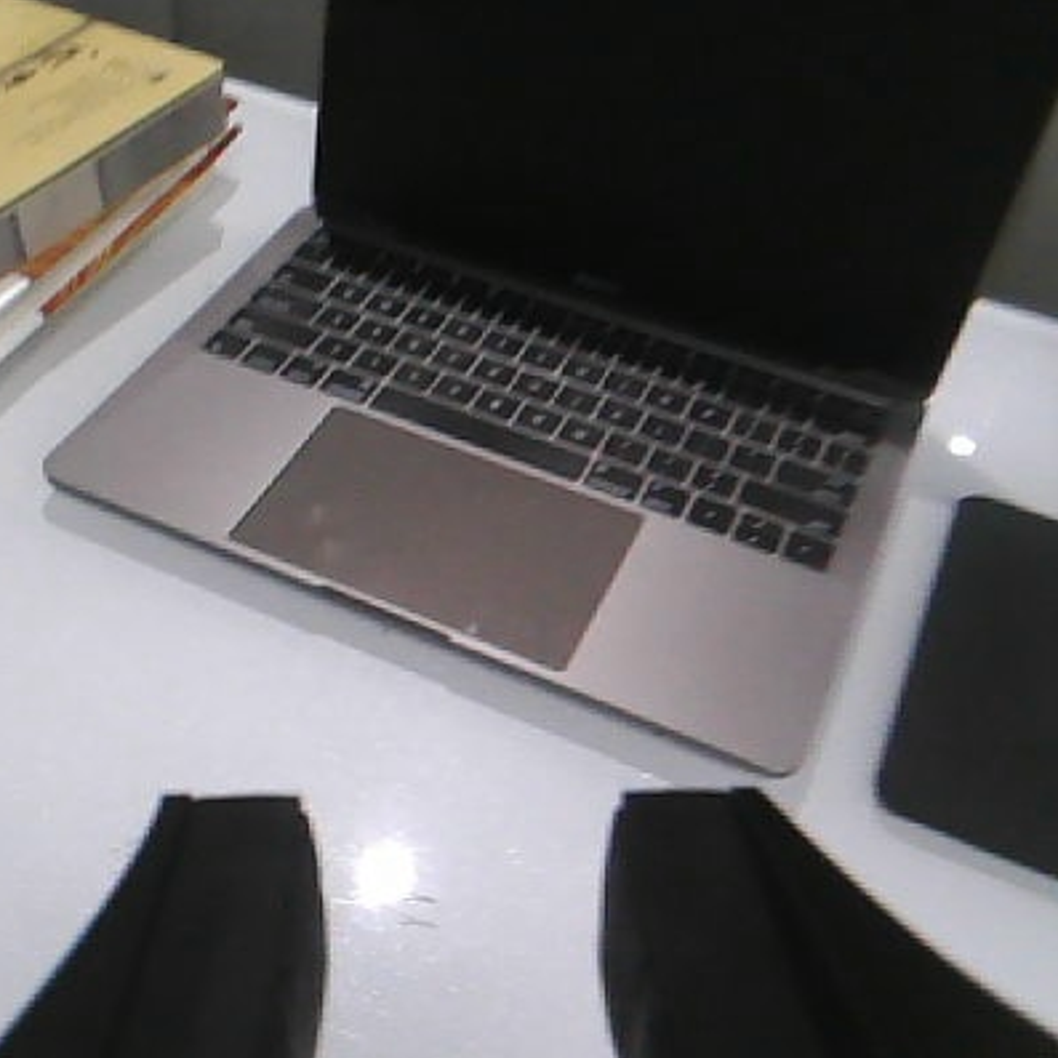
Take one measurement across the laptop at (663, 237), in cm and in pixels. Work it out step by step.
Physical size ≈ 29.8 cm
Opposite edges: (320, 100), (946, 350)
Size in pixels = √((946 - 320)² + (350 - 100)²) = 674 px
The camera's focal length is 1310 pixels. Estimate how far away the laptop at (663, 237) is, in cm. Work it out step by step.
Depth = focal length · physical size / size in pixels = 1310 · 29.8 / 674 = 57.9 cm
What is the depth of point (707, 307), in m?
0.578
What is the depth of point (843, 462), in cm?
53.2
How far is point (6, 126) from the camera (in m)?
0.563
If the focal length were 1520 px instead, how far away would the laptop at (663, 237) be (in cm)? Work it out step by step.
Depth = focal length · physical size / size in pixels = 1520 · 29.8 / 674 = 67.2 cm
